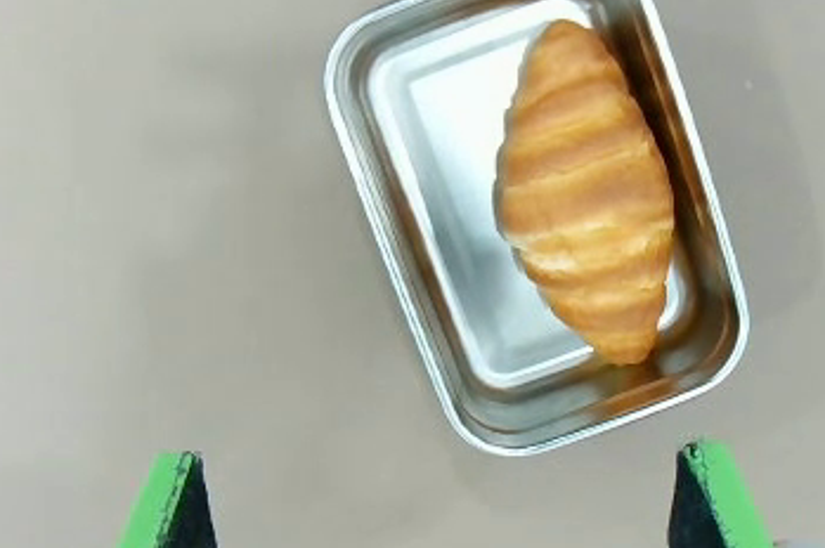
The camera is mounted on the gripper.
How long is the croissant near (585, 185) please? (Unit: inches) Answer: 5.0 inches
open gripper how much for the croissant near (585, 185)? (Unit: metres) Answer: 0.070 metres
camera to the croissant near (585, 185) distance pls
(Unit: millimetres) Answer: 328 millimetres
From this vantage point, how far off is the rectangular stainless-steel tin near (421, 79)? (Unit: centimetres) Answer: 36.4 centimetres
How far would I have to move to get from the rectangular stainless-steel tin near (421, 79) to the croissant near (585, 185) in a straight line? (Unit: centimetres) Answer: 8.7 centimetres
